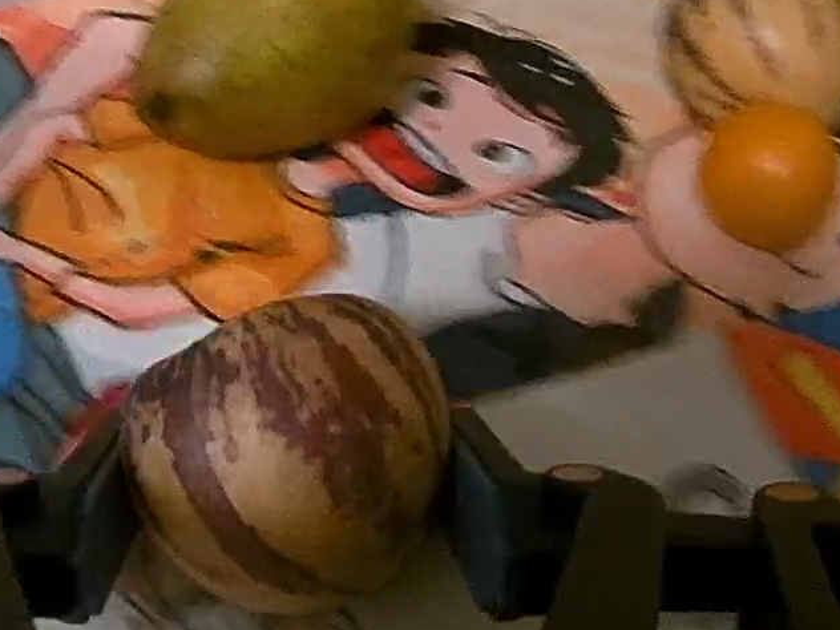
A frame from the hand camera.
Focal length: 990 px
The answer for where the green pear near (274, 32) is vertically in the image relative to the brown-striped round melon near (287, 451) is up.
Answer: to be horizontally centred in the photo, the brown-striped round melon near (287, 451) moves right.
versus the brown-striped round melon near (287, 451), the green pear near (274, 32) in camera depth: farther
